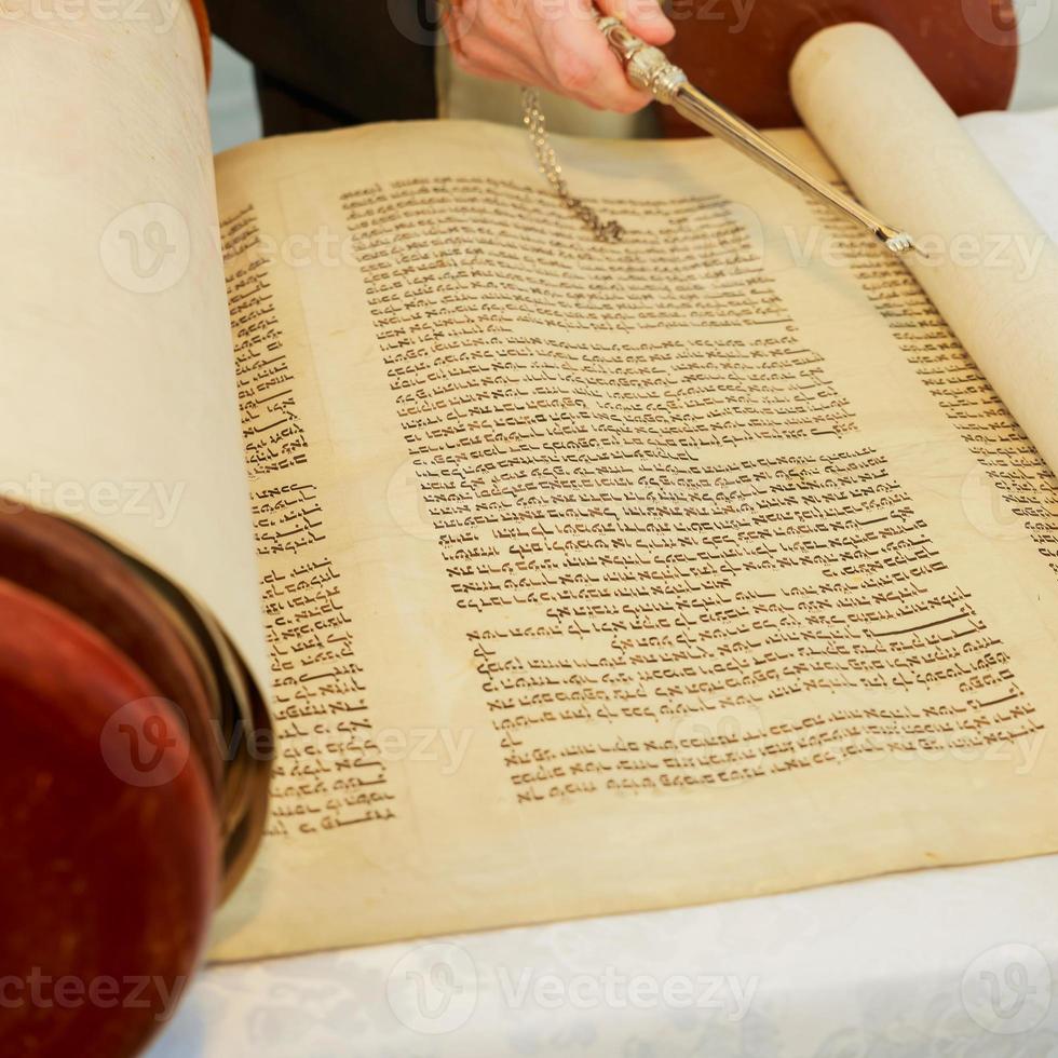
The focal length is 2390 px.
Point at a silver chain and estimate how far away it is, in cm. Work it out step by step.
Pixel: (558, 174)
Edges: (523, 89), (605, 241)
Span in pixels = √((605 − 523)² + (241 − 89)²) = 173 px
Actual span ≈ 7.6 cm
Distance = focal length × actual span ÷ span in pixels = 2390 × 7.6 ÷ 173 = 105.0 cm
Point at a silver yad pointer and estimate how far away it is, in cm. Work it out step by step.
Pixel: (731, 126)
Edges: (598, 26), (908, 251)
Span in pixels = √((908 − 598)² + (251 − 26)²) = 383 px
Actual span ≈ 15.9 cm
Distance = focal length × actual span ÷ span in pixels = 2390 × 15.9 ÷ 383 = 99.2 cm
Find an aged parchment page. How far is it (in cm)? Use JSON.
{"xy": [643, 550], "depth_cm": 84.4}
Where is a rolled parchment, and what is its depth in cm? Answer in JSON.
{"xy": [1057, 356], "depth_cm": 89.5}
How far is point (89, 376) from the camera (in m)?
0.740
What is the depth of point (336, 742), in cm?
76.9
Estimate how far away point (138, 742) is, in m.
0.630
